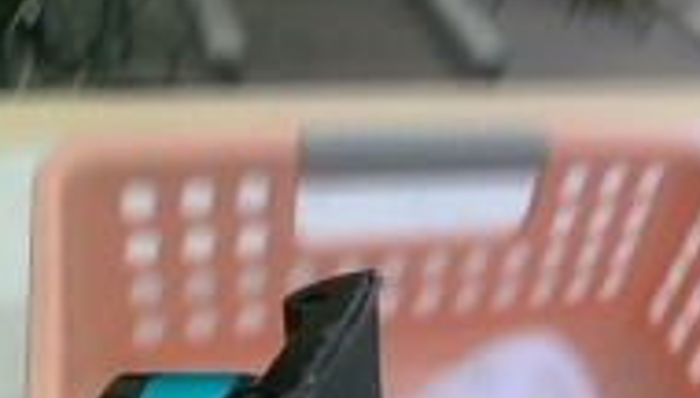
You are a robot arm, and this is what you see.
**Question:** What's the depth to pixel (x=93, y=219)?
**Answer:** 23.4 centimeters

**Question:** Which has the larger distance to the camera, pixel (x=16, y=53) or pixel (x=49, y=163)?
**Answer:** Pixel (x=16, y=53)

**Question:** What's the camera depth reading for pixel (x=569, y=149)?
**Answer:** 25.9 centimeters

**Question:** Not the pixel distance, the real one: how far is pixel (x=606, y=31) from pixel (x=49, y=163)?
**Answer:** 216.2 centimeters

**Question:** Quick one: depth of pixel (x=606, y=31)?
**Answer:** 218.6 centimeters

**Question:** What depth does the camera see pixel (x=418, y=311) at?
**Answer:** 28.2 centimeters

